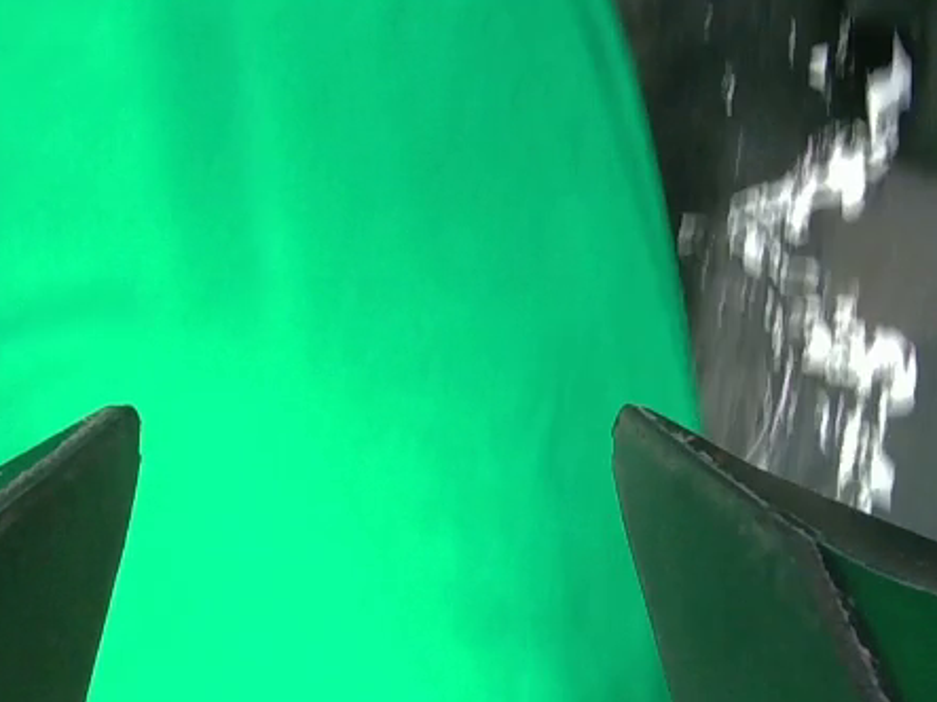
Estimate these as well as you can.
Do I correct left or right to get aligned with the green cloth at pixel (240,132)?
left
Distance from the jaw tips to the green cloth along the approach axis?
~11.1 centimeters
